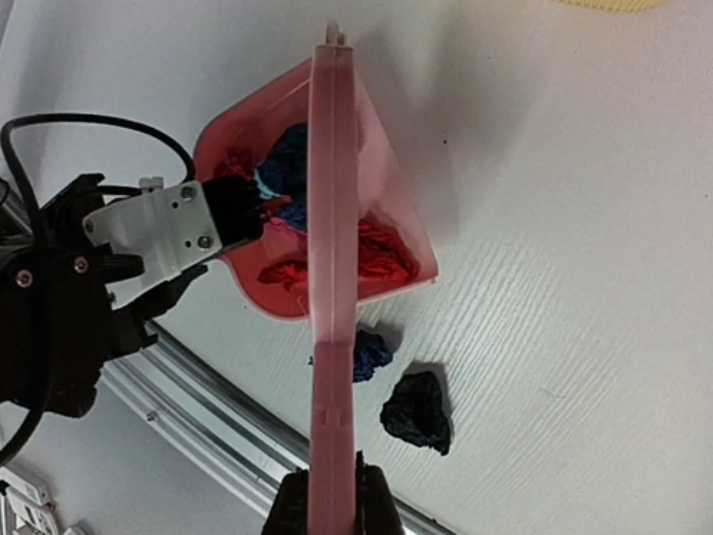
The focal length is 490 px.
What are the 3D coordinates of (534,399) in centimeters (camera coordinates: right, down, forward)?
(12.2, 9.1, 31.7)

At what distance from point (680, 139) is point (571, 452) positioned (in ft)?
0.727

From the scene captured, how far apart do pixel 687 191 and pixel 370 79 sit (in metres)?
0.221

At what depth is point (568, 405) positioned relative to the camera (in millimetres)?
309

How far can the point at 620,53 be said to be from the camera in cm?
25.6

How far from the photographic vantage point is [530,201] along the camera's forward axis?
296 millimetres

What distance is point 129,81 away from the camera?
398mm

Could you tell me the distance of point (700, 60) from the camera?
0.236 meters

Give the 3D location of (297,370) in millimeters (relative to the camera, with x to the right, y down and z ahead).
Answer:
(-46, 82, 384)

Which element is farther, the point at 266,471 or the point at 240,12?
the point at 266,471

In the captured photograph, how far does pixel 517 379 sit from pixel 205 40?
0.352m

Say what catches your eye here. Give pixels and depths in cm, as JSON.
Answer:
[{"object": "navy scrap", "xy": [372, 353], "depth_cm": 33.7}, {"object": "black scrap", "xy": [418, 410], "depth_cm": 33.0}, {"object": "pink brush", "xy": [336, 256], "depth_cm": 9.9}]

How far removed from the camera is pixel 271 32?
338 mm

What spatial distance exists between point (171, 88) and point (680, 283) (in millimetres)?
415

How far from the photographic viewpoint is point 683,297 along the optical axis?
268 millimetres

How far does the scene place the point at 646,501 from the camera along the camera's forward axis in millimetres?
296

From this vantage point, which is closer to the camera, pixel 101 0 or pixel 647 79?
pixel 647 79

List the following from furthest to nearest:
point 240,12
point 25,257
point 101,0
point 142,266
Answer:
point 101,0 → point 240,12 → point 142,266 → point 25,257
